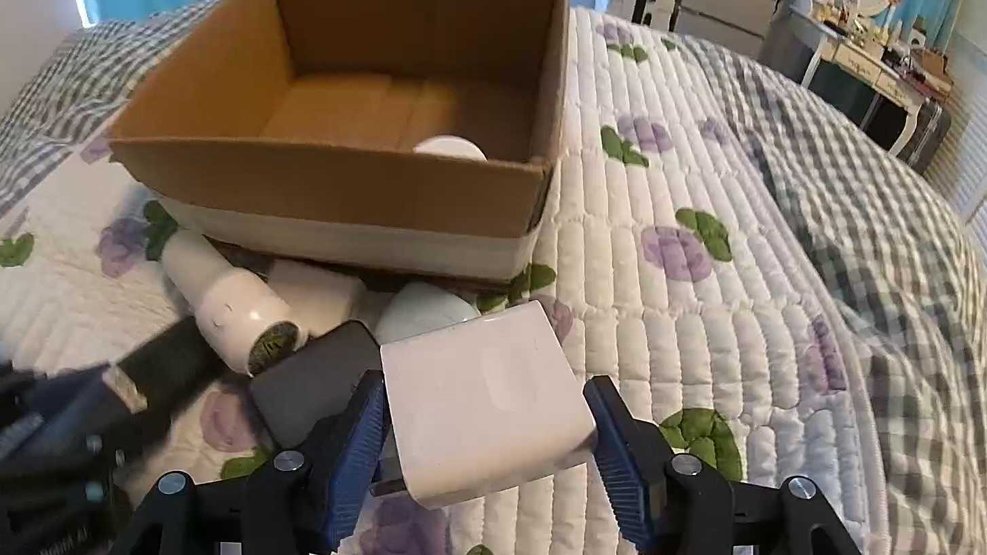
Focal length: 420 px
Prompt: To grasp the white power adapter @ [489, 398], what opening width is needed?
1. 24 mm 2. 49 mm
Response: 2.

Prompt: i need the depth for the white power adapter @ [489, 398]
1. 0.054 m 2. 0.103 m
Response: 2.

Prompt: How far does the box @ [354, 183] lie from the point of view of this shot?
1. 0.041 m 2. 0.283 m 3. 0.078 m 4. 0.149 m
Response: 4.

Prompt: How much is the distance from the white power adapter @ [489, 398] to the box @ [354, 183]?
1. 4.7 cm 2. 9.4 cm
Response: 2.

